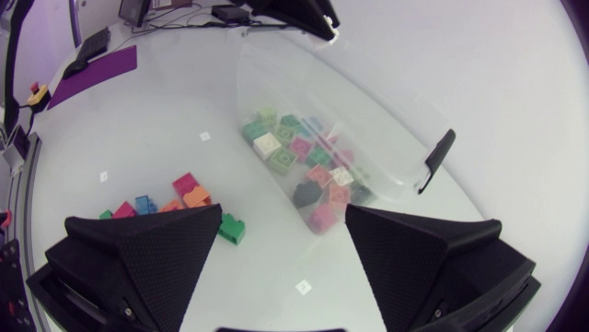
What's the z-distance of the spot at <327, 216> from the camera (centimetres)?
22.7 centimetres

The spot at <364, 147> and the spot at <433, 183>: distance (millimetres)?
378 millimetres

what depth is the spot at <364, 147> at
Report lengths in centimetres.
13.2 centimetres

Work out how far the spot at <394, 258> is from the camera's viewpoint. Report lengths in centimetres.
5.9 centimetres

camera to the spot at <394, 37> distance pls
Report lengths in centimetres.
44.0 centimetres

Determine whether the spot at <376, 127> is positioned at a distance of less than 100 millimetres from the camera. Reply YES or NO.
NO

